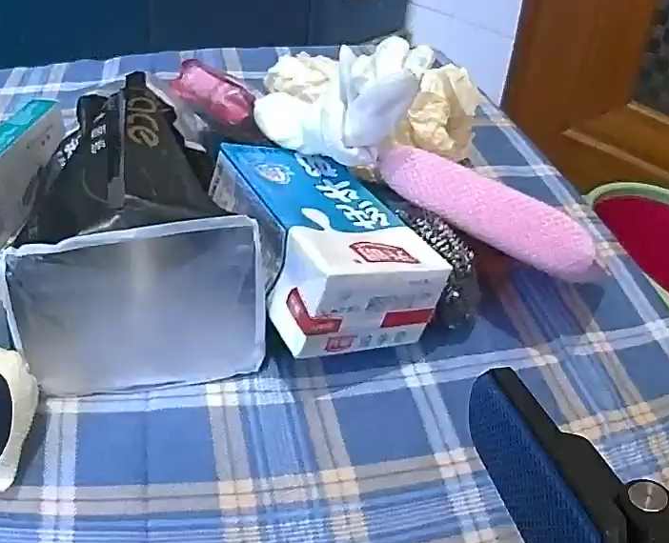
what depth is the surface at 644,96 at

~107 cm

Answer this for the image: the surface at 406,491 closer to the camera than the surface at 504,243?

Yes

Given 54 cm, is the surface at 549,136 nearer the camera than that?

No

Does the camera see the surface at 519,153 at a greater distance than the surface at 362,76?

Yes

